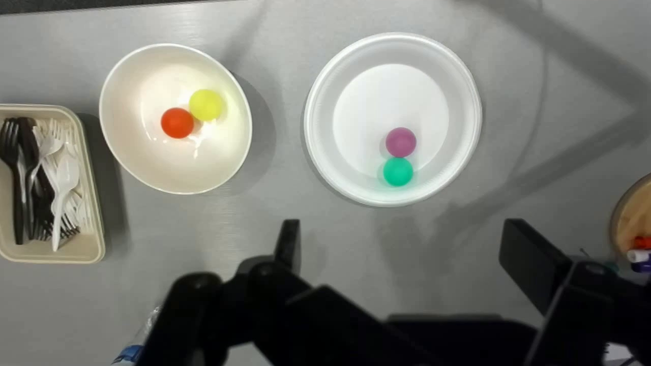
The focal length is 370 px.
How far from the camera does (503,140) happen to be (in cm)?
50.6

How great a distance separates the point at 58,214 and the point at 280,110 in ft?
1.146

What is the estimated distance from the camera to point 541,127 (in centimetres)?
49.9

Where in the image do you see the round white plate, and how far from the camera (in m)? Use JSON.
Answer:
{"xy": [391, 91], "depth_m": 0.488}

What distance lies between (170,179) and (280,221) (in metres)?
0.164

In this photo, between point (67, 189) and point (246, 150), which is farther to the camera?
point (67, 189)

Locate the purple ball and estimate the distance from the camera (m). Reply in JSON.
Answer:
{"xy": [401, 142], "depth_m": 0.469}

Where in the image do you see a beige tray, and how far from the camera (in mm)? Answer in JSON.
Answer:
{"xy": [89, 247], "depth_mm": 550}

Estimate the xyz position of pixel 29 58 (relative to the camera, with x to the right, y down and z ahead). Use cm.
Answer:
(-38.5, -16.4, 48.4)

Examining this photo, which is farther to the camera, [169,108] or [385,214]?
[385,214]

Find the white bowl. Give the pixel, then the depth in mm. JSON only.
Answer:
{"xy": [203, 168], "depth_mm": 500}

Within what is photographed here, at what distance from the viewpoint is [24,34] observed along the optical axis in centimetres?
47.5

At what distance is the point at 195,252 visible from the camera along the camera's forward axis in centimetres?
57.7

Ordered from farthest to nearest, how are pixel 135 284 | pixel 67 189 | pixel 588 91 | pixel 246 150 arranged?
pixel 135 284 > pixel 67 189 > pixel 588 91 > pixel 246 150

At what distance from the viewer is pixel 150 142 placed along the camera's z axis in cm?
49.3

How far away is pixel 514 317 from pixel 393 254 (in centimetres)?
23.2

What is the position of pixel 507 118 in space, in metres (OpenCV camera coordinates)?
(0.240, -0.087, 0.496)

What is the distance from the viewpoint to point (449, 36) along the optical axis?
464mm

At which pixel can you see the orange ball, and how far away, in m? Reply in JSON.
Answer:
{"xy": [177, 122], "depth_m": 0.472}

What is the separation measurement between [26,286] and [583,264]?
763 millimetres

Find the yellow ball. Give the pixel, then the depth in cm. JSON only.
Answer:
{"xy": [206, 104], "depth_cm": 46.3}

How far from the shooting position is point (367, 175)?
1.725 ft

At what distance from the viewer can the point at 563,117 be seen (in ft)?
1.618
